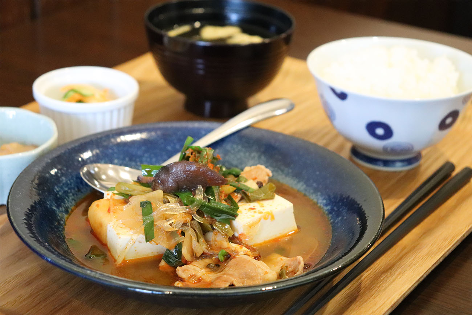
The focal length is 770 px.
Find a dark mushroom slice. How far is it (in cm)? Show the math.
Pixel: (185, 176)
Edge pixels: (152, 180), (227, 179)
Size in the image = √((227 - 152)² + (180 - 179)²) = 75 px
Physical size ≈ 4.3 cm
Depth = focal length · physical size / size in the image = 770 · 4.3 / 75 = 44.1 cm
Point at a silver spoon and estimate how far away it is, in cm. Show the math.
Pixel: (233, 124)
Edge pixels: (88, 183), (292, 102)
Size in the image = √((292 - 88)² + (183 - 102)²) = 219 px
Physical size ≈ 14.8 cm
Depth = focal length · physical size / size in the image = 770 · 14.8 / 219 = 52.0 cm
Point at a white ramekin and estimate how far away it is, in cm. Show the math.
Pixel: (86, 112)
Edge pixels: (34, 99), (135, 99)
Size in the image = 135 - 34 = 101 px
Physical size ≈ 7.2 cm
Depth = focal length · physical size / size in the image = 770 · 7.2 / 101 = 54.9 cm
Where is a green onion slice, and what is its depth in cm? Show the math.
Pixel: (211, 208)
Edge pixels: (175, 193), (235, 217)
Size in the image = √((235 - 175)² + (217 - 193)²) = 65 px
Physical size ≈ 3.8 cm
Depth = focal length · physical size / size in the image = 770 · 3.8 / 65 = 45.0 cm
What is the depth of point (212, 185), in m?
0.453
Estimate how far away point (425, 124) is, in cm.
51.8
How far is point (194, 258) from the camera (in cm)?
43.0
